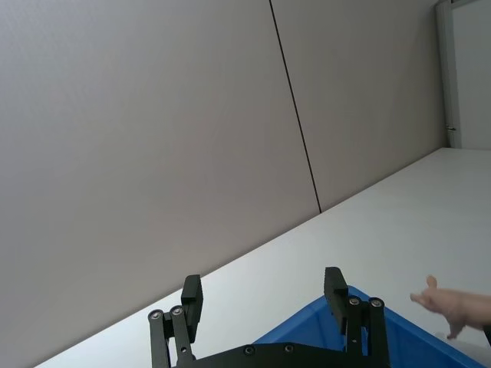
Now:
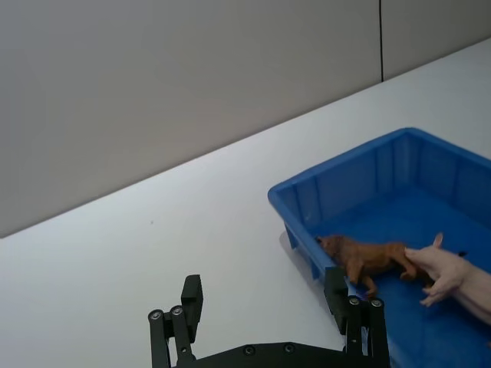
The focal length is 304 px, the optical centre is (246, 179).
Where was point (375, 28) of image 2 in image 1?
[306, 169]
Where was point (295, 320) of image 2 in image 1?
out of view
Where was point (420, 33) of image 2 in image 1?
[344, 168]
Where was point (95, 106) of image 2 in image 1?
[24, 273]
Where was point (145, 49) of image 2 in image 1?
[85, 210]
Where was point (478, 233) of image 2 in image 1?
out of view
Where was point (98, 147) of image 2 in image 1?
[23, 318]
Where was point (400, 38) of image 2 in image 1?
[329, 174]
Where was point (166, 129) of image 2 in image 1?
[107, 287]
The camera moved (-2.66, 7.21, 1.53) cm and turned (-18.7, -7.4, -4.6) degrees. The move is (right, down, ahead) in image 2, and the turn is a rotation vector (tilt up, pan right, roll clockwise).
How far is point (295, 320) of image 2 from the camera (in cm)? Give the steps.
Same point in image 1: out of view, so can't triangulate
Estimated depth ≈ 25.6 cm
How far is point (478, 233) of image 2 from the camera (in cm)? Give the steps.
Same point in image 1: out of view, so can't triangulate
Estimated depth ≈ 26.5 cm
